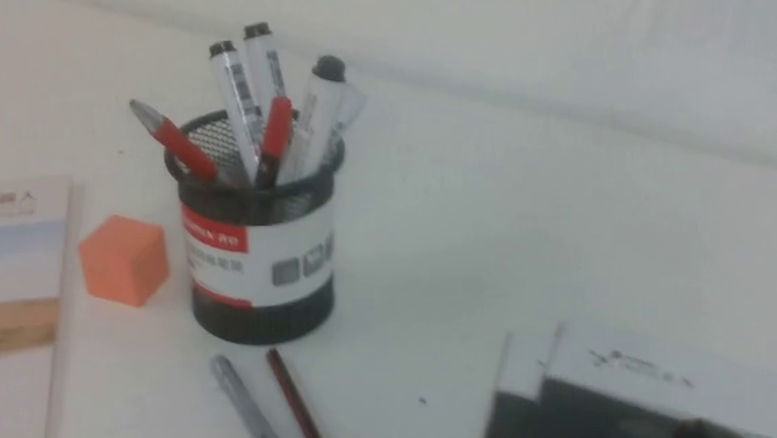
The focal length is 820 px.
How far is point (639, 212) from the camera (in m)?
0.588
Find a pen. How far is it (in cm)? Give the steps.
Location: (160, 128)
Edges: (130, 100), (216, 177)
Size in the image = sqrt((216 - 130)^2 + (177 - 100)^2) = 115 px
Physical size ≈ 6.5 cm
Distance = focal length * physical size / size in the image = 820 * 6.5 / 115 = 46.3 cm
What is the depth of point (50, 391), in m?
0.438
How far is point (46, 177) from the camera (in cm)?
59.9
